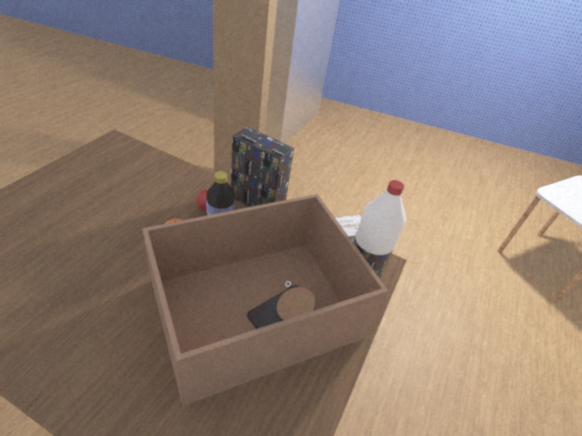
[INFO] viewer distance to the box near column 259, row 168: 40.5 in
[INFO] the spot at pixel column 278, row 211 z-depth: 36.1 in
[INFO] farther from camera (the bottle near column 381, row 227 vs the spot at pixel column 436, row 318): the spot at pixel column 436, row 318
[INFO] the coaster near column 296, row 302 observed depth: 34.5 in
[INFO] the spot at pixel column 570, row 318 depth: 80.7 in
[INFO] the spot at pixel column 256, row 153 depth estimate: 39.5 in
